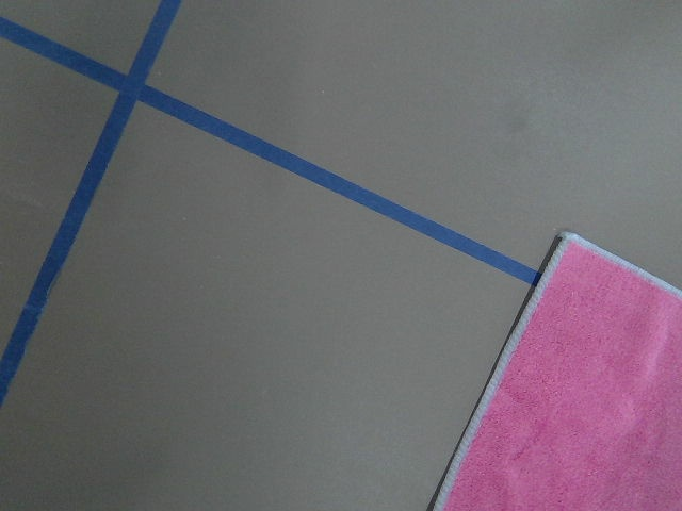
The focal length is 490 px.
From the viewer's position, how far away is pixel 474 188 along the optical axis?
0.33 metres

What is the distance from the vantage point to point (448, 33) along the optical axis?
0.31 metres

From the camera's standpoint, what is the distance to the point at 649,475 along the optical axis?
14.49 inches

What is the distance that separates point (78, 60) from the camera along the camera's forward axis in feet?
0.90

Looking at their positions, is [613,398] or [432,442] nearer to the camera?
[432,442]

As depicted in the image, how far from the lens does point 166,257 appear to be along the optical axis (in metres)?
0.29

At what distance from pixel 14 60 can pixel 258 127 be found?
0.445 feet

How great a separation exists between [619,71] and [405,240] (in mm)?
190

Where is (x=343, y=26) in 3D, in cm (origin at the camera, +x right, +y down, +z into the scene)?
(0.2, -14.1, 30.1)

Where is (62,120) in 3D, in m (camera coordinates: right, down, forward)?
(-0.156, -0.077, 0.276)

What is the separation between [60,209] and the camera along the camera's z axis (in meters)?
0.28

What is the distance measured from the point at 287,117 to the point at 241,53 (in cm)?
4.5

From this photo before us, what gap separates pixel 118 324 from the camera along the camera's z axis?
0.953 feet

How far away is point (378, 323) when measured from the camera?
0.32m

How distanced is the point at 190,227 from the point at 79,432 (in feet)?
0.45

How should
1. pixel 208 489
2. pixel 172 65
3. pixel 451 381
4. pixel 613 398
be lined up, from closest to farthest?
pixel 172 65 < pixel 208 489 < pixel 451 381 < pixel 613 398

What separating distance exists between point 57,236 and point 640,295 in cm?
38.7

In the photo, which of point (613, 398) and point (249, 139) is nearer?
point (249, 139)

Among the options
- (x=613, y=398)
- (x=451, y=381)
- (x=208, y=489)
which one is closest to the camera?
(x=208, y=489)

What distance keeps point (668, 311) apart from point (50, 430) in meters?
0.42

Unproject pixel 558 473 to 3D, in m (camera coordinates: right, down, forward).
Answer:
(0.155, 0.154, 0.352)

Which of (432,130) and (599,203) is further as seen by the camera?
(599,203)

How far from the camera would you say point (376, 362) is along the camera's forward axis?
0.32m
